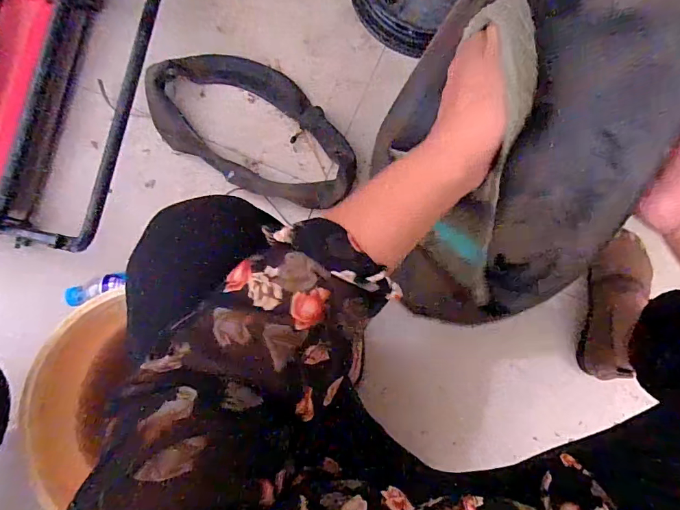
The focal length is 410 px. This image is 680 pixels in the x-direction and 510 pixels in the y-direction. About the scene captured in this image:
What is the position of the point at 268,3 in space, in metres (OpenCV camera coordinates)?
(-0.137, -0.481, 0.784)

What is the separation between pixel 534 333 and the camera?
754mm

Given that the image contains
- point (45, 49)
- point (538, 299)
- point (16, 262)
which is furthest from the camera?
point (16, 262)

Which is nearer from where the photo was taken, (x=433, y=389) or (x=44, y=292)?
(x=433, y=389)

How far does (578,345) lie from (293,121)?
0.644 metres

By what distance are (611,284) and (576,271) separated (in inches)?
18.05

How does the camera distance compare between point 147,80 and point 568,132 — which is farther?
point 147,80

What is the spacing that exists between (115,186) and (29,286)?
0.530 m

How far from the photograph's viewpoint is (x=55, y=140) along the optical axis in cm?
72.2

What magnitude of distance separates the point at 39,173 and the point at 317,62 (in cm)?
53.0

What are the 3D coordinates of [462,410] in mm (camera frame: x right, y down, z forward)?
(234, 297, 783)

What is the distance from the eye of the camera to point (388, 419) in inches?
31.02

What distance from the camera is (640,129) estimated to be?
0.802 feet

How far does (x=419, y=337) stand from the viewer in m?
0.817

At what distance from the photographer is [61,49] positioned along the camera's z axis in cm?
71.1

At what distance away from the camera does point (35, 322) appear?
1.052m

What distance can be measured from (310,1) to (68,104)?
48.4cm

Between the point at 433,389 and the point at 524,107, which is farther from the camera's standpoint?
the point at 433,389

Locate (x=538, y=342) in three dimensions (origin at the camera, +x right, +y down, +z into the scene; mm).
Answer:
(364, 160, 751)

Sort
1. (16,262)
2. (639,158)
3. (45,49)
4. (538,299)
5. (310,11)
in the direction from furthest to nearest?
(16,262) → (310,11) → (45,49) → (538,299) → (639,158)

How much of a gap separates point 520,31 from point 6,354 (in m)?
1.223

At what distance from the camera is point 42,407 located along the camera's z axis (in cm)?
58.4

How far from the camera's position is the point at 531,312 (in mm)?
755
